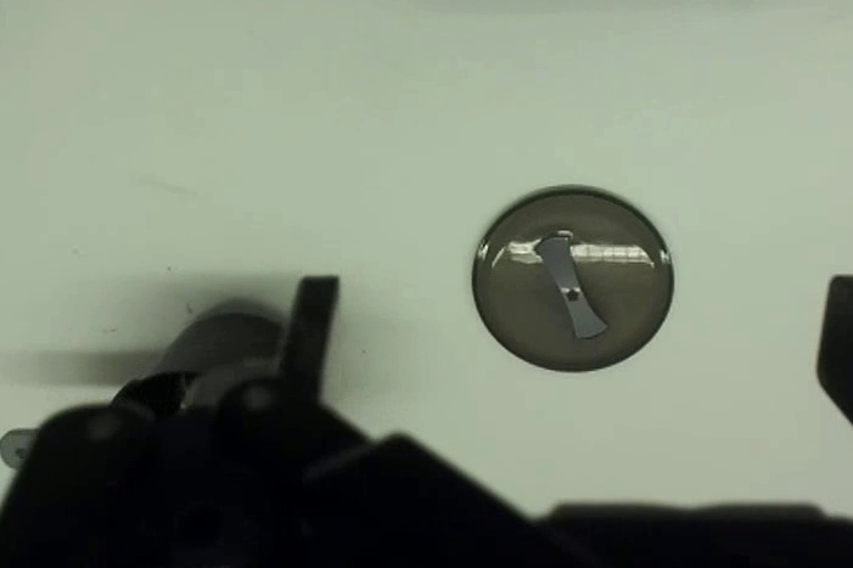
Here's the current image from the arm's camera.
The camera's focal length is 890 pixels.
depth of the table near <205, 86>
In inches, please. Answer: 20.0 in from the camera.
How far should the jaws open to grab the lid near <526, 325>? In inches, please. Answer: Probably around 4.5 in.
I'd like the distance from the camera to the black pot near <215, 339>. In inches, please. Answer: 19.8 in.
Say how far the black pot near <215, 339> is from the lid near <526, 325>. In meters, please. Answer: They're about 0.179 m apart.
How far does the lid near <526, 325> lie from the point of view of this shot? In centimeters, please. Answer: 52.4 cm or so.
